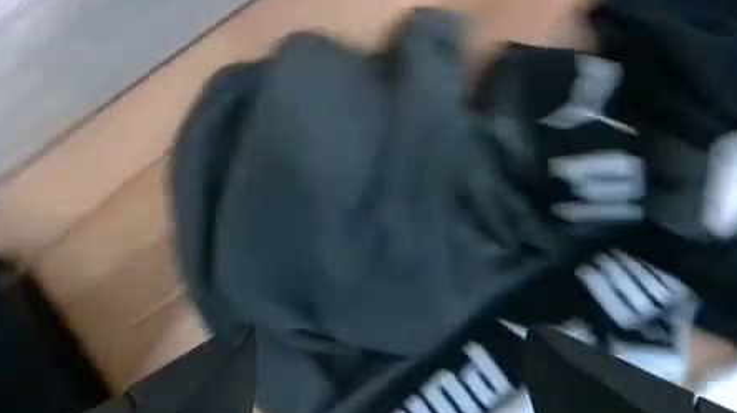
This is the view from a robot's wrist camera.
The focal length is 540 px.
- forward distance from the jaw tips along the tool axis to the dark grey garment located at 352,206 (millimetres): 97
